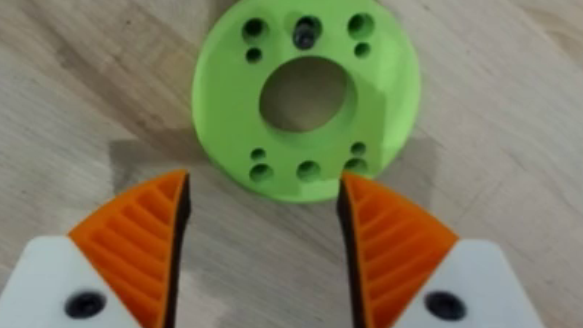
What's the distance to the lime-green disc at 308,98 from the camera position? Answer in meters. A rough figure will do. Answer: About 0.22 meters from the camera.
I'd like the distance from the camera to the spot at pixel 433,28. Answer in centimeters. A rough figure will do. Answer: 22 centimeters.
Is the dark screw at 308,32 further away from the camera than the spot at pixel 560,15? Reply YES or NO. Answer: NO.
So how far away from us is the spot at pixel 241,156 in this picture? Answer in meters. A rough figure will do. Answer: About 0.21 meters from the camera.
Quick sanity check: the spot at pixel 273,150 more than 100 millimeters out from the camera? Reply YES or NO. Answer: YES.
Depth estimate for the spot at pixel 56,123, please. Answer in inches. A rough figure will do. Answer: That's 9 inches.
